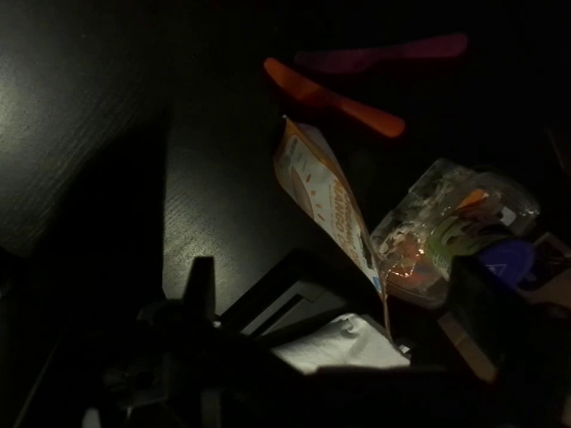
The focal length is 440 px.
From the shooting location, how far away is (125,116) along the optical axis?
39.2 cm

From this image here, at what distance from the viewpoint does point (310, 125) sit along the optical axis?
0.458 meters

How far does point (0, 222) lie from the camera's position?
41.2 cm

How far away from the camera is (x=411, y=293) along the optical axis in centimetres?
57.0

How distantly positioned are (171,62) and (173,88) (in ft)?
0.077

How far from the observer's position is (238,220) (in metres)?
0.502

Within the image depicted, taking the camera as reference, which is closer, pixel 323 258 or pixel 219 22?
pixel 219 22

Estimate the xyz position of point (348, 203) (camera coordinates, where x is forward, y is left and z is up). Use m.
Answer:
(0.353, -0.050, 0.008)

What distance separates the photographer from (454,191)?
0.493m

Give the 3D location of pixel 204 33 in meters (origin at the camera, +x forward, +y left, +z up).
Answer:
(0.372, 0.070, 0.156)

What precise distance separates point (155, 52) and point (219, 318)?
0.355m

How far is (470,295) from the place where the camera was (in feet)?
0.489

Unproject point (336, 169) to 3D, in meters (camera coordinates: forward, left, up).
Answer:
(0.361, -0.041, 0.036)

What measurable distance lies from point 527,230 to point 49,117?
52.0 cm

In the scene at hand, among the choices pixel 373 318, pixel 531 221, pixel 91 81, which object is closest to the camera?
pixel 91 81

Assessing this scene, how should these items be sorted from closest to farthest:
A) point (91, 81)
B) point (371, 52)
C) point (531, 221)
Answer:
point (91, 81)
point (371, 52)
point (531, 221)

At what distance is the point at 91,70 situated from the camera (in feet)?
1.182

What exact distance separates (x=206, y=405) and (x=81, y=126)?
1.166 ft

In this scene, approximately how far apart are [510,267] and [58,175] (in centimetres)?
46.3

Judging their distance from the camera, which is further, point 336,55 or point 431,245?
point 431,245

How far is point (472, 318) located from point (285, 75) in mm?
322

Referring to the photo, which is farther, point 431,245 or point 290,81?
point 431,245

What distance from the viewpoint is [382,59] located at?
1.440 ft
